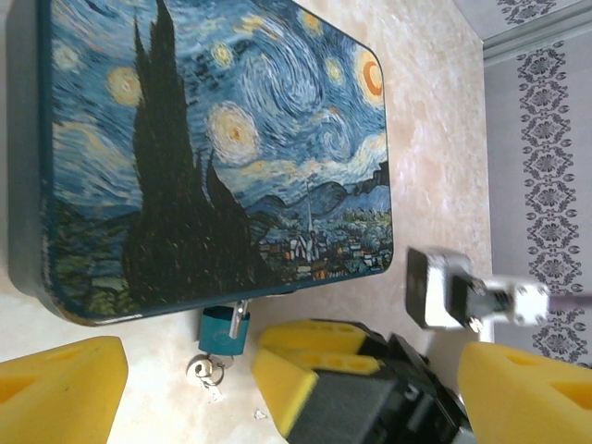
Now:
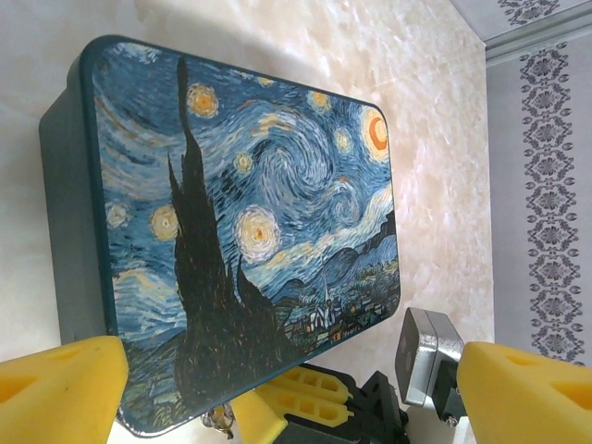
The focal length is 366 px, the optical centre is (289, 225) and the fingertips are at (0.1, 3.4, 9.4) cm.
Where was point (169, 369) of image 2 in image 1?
[116, 250]
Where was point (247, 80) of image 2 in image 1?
out of view
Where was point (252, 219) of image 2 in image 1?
[228, 116]
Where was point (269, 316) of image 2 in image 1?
[242, 227]
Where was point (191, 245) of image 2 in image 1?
[155, 120]
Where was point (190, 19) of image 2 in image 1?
out of view
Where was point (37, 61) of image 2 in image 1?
out of view
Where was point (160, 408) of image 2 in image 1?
[100, 292]
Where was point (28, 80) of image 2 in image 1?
out of view
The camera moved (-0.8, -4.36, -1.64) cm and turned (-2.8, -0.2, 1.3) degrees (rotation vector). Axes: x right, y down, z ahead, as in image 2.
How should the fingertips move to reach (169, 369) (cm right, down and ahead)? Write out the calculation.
Same point in image 1: (116, 250)
Lens distortion: small
Corrected for the turn = (116, 250) rotated by (2.8, 0.2, -1.3) degrees = (118, 236)
Shift in y = 236 − 369 = -133 px
Pixels from centre = 236 − 225 = 11 px
Depth = (focal length × move down − pixels from centre × move ahead) ÷ shift = (366 × (-4.36) − 11 × (-1.64)) ÷ (-133) = (-1595.76 − (-18.04)) ÷ (-133) = -1577.72 ÷ (-133) = 11.9 cm
Right of the camera ≈ -4.0 cm
Down from the camera ≈ 4.8 cm
From the fingertips = (right, down, depth) − fingertips = (-4.0, 4.8, 11.9) − (0.1, 3.4, 9.4) = (-4.1, 1.4, 2.5) cm
Would closing now pinch that exact spot? no
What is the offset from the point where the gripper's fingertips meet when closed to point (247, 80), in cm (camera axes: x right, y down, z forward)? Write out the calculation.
Same point in image 1: out of view, so can't triangulate
Depth by eye ≈ 15.0 cm
Right of the camera = (x − centre x) × depth ÷ focal length = (247 − 289) × 15.0 ÷ 366 = -1.7 cm
Down from the camera = (y − centre y) × depth ÷ focal length = (80 − 225) × 15.0 ÷ 366 = -5.9 cm
From the fingertips = (right, down, depth) − fingertips = (-1.7, -5.9, 15.0) − (0.1, 3.4, 9.4) = (-1.8, -9.3, 5.6) cm
Would closing now pinch that exact spot? no
